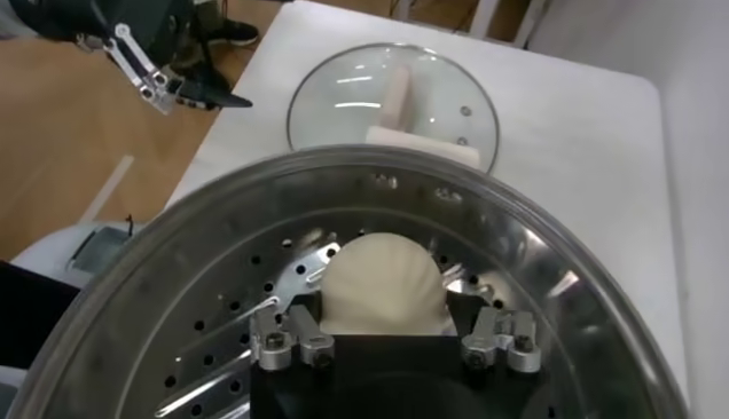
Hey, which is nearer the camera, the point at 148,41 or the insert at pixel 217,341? the insert at pixel 217,341
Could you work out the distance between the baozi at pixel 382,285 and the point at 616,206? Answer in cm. 39.8 centimeters
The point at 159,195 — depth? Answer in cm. 130.2 centimeters
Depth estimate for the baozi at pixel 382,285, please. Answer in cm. 22.5 centimeters
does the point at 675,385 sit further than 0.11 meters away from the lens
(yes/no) yes
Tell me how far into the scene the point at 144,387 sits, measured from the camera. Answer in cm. 22.8 centimeters
